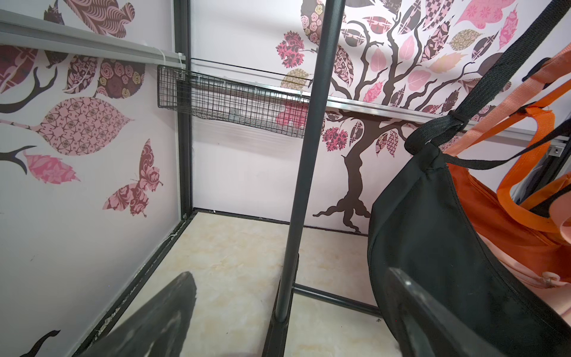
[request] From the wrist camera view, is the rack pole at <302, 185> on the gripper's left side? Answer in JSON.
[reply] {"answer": false}
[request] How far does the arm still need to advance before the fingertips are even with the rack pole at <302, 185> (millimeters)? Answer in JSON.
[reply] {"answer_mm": 184}
